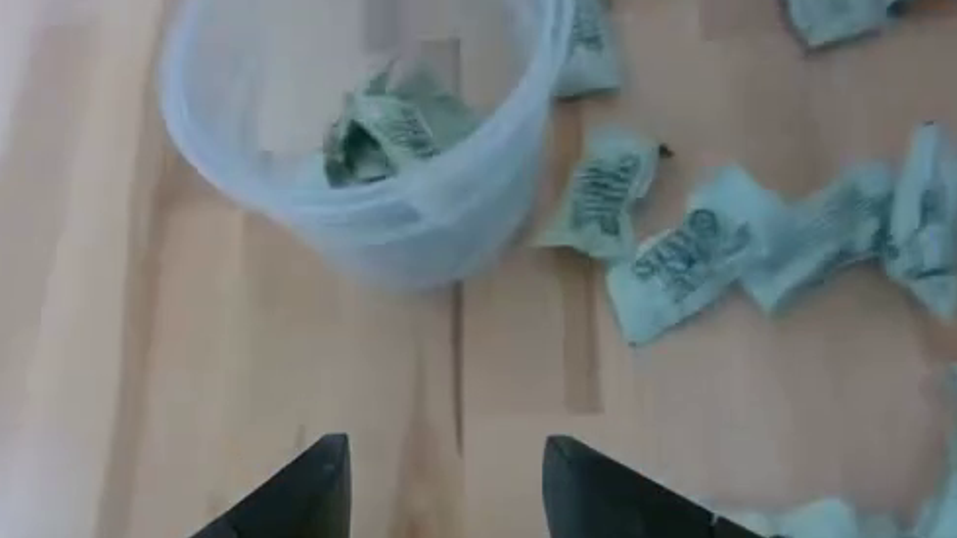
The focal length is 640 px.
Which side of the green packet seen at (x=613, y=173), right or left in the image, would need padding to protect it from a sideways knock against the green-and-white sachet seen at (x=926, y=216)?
right
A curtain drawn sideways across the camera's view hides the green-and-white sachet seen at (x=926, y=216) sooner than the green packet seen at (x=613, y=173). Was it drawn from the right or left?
right
